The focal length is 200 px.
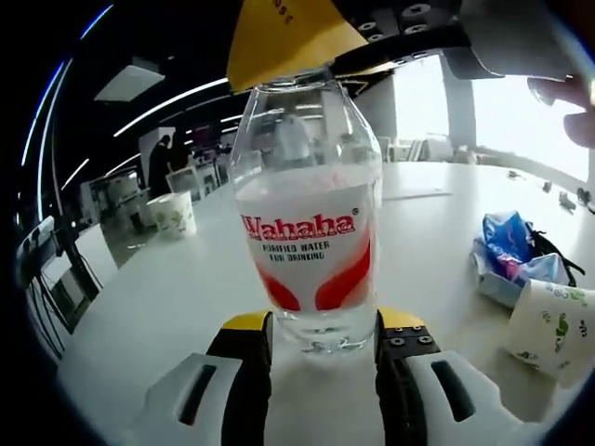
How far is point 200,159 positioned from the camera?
111.37 inches

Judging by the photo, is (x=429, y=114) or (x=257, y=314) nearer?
(x=257, y=314)

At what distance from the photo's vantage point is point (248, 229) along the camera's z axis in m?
0.068

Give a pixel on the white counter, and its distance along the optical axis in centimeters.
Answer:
(168, 298), 16.8 centimeters

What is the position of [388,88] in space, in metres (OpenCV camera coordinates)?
(1.632, -3.271, 3.532)

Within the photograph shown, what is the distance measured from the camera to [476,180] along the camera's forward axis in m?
0.531

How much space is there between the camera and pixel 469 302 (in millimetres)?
128

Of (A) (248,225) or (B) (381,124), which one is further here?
(B) (381,124)

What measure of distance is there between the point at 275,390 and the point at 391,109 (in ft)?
16.048

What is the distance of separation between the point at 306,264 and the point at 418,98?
4104 millimetres

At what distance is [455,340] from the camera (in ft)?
0.331

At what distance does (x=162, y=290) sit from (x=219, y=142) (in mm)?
3504

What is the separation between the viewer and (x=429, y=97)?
2.453 meters

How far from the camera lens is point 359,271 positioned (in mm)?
71

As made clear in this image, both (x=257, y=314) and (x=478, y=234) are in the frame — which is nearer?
(x=257, y=314)

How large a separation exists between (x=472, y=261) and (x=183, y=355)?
0.993ft

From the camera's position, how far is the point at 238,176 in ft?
0.202

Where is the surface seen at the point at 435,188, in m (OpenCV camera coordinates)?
(0.314, -0.109, 0.453)
